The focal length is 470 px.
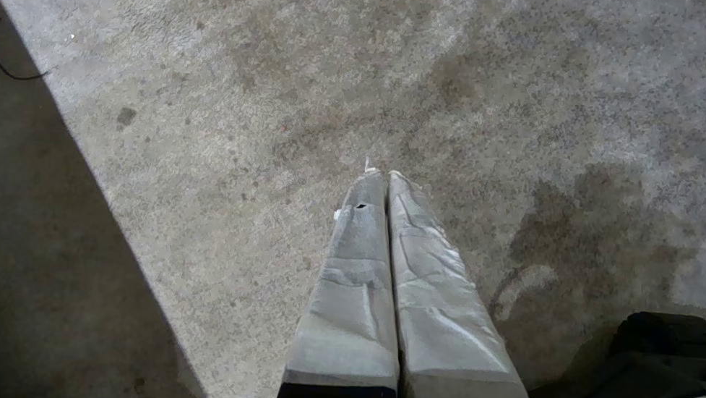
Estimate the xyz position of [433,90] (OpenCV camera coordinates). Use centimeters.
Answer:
(9.2, -12.5, 54.4)

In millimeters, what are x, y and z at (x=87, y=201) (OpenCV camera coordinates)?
(-322, 3, 551)

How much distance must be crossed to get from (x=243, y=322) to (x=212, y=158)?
20.0 centimetres

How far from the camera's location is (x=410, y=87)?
1.787 ft

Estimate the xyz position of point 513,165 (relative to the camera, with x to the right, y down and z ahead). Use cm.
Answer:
(18.5, -3.8, 54.7)

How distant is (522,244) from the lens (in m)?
0.55

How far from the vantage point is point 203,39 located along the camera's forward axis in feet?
1.78

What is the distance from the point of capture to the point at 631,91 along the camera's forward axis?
21.38 inches

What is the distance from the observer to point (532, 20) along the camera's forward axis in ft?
1.77

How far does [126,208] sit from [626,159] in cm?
59.0

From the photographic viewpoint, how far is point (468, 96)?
54.5cm

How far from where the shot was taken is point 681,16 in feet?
1.77

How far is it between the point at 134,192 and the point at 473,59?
1.403 feet

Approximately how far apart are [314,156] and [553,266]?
1.015 ft

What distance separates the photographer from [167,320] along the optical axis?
1.826 ft

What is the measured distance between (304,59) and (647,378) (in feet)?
1.46

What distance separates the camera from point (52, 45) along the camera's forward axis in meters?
0.55

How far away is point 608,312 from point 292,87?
0.46 m
